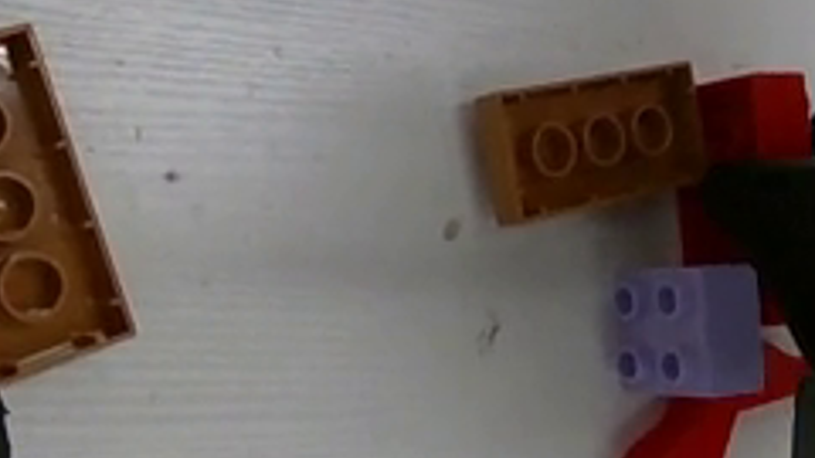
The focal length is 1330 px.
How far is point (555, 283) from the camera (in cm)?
33.1
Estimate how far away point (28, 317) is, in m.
0.250
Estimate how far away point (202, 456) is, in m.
0.279
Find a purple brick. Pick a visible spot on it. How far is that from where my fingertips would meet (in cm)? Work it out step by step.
Where the fingertips would meet: pixel (388, 404), depth ≈ 14.9 cm
Purple brick: pixel (684, 323), depth ≈ 32.1 cm
Forward = object depth - fingertip depth = 32.1 - 14.9 = 17.2 cm
Right of the fingertips ≈ 6.5 cm
Down from the fingertips ≈ -0.1 cm
Straight-line distance = √(forward² + right² + down²) = √(17.2² + 6.5² + (-0.1)²) = 18.4 cm
